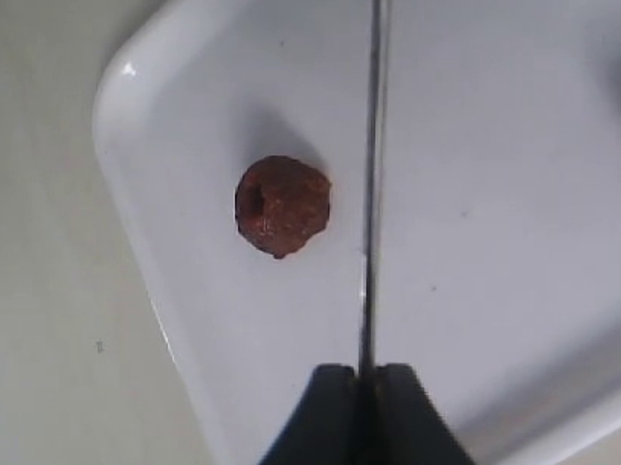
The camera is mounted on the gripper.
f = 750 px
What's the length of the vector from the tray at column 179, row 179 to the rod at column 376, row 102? around 0.082 metres
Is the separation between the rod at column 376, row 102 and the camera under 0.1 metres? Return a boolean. false
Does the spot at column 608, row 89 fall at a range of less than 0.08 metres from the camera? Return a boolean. false
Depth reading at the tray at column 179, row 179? around 0.272 metres
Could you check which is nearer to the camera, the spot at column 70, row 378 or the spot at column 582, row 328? the spot at column 582, row 328
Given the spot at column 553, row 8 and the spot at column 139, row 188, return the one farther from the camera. the spot at column 139, row 188
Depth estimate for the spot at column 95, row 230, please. around 0.293 metres
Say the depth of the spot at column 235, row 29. around 0.268 metres
